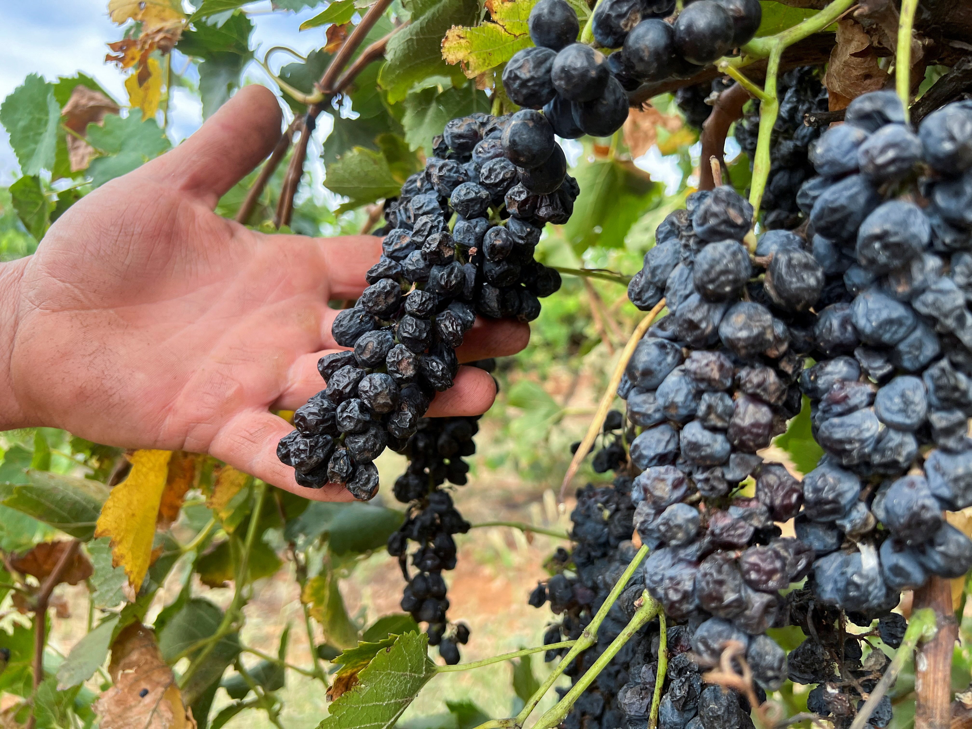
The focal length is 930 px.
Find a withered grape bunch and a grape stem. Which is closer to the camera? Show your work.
Withered grape bunch: at (435, 292), depth ~ 36.2 cm
Grape stem: at (609, 396), depth ~ 32.1 cm
Compare the depths: 32.1 < 36.2
Answer: grape stem
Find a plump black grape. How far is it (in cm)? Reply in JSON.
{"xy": [530, 77], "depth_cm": 28.0}
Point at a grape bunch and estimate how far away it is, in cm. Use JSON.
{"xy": [719, 435], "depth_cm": 25.9}
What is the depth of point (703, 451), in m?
0.258
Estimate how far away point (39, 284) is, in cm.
46.9
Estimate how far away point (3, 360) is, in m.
0.474
